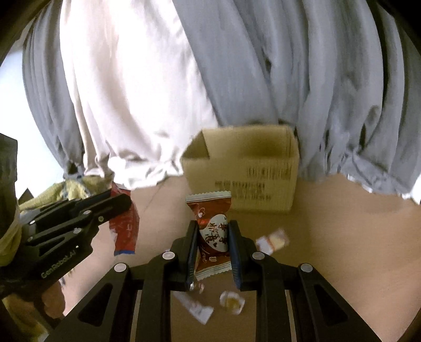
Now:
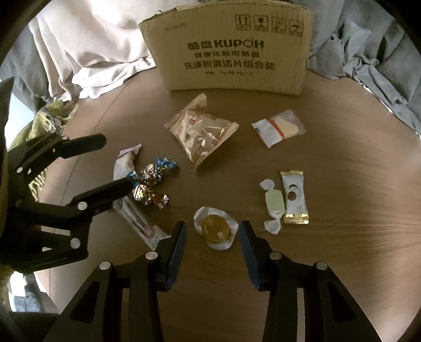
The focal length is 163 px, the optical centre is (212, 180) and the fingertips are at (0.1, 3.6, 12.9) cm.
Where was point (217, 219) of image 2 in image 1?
[233, 299]
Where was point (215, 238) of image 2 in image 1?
[232, 308]
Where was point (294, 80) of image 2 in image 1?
[285, 204]
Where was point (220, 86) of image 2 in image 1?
[235, 208]
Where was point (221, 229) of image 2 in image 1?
[235, 302]
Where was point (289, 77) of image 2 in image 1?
[282, 203]
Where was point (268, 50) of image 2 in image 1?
[267, 189]
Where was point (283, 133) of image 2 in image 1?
[274, 247]
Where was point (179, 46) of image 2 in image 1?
[208, 182]
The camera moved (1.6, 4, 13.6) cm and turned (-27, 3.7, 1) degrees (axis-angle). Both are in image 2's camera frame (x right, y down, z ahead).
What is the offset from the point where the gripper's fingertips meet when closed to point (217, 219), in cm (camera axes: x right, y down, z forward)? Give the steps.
Match in image 1: (233, 299)
Lens distortion: too large to triangulate
Depth by eye: about 14.7 cm
Right of the camera = (x - centre x) * depth / focal length = (217 - 212) * 14.7 / 163 = 0.5 cm
Down from the camera = (y - centre y) * depth / focal length = (219 - 180) * 14.7 / 163 = 3.5 cm
From the fingertips = (right, down, depth) - fingertips = (0.5, 3.5, 14.7) - (0.1, 3.6, 12.9) = (0.4, -0.1, 1.8) cm
Would the fingertips close on that exact spot? no
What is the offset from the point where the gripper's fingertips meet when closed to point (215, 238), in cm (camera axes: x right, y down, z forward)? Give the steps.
Match in image 1: (232, 308)
Lens distortion: too large to triangulate
Depth by eye: about 14.2 cm
Right of the camera: about 0.3 cm
Down from the camera: about 5.3 cm
From the fingertips = (right, down, depth) - fingertips = (0.3, 5.3, 14.2) - (0.1, 3.6, 12.9) = (0.2, 1.7, 1.3) cm
Would the fingertips close on that exact spot? no
